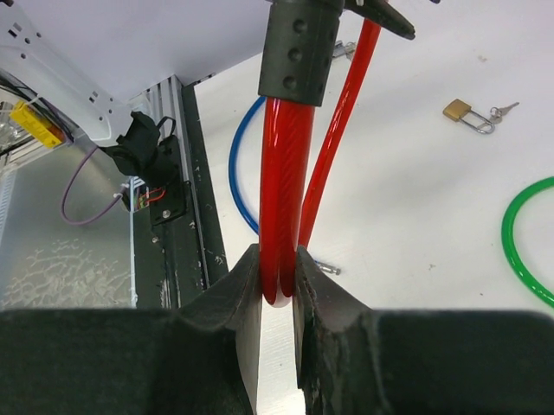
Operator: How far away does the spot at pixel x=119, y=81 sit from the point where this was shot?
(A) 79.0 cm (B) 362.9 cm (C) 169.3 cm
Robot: (A) 79.0 cm
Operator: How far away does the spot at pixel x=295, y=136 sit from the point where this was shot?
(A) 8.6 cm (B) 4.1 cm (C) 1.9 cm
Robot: (A) 8.6 cm
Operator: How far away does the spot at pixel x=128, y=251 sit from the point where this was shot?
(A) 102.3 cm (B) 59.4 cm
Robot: (B) 59.4 cm
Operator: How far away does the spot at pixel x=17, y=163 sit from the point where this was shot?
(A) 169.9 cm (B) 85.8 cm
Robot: (B) 85.8 cm
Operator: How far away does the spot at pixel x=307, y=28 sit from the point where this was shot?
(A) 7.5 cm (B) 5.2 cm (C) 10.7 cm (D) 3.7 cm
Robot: (A) 7.5 cm
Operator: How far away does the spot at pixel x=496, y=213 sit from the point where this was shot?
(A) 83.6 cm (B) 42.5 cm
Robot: (B) 42.5 cm
